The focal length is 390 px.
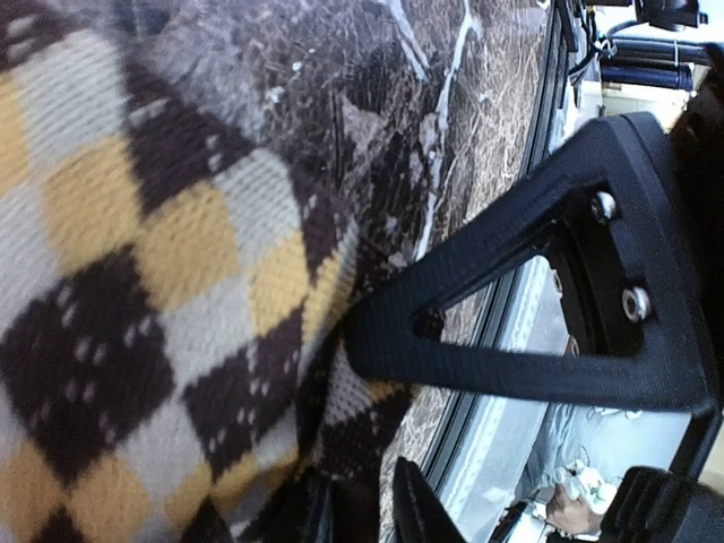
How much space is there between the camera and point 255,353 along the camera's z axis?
7.0 cm

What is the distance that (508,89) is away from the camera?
171 mm

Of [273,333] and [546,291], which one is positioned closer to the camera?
[273,333]

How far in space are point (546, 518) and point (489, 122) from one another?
88.8cm

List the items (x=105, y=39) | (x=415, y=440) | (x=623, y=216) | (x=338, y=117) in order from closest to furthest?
1. (x=105, y=39)
2. (x=623, y=216)
3. (x=338, y=117)
4. (x=415, y=440)

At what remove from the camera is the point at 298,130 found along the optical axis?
76mm

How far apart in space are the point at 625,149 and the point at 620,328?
42mm

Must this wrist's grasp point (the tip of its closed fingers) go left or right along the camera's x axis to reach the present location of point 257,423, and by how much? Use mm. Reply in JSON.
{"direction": "left", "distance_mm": 22}

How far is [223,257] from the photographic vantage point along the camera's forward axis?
0.06m

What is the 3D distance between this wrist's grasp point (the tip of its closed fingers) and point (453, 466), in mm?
149

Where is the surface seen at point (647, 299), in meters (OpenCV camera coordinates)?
(0.058, 0.005, 0.061)

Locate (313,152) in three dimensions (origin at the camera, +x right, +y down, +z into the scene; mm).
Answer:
(-8, -26, 81)

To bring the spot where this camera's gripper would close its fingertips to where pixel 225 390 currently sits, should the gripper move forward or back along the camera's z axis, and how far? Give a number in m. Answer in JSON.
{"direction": "back", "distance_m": 0.027}

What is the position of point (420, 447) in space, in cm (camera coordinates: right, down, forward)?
(3.1, 8.0, 16.3)

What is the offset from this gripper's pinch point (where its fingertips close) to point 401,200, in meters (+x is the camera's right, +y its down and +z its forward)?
(0.012, -0.075, 0.018)

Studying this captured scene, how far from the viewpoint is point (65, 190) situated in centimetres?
4.1

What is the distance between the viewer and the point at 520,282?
23.6 cm

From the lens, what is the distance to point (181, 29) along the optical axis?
51 millimetres

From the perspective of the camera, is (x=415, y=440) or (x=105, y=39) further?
(x=415, y=440)

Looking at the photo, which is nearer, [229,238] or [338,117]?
[229,238]

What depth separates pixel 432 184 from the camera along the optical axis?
0.408 feet

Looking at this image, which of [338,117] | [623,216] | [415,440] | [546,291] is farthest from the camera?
[546,291]

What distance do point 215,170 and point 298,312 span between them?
33mm

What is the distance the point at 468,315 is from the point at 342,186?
107mm

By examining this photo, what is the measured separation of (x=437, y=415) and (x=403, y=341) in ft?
0.35

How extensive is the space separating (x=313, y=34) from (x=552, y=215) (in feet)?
0.22

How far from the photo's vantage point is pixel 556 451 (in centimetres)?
74.4
